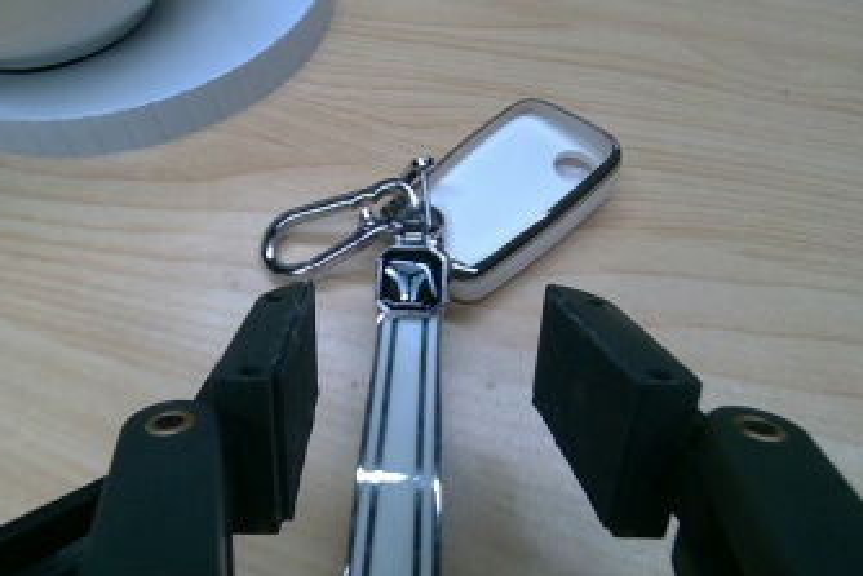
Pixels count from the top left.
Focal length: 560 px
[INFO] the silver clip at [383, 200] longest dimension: 1.8 in
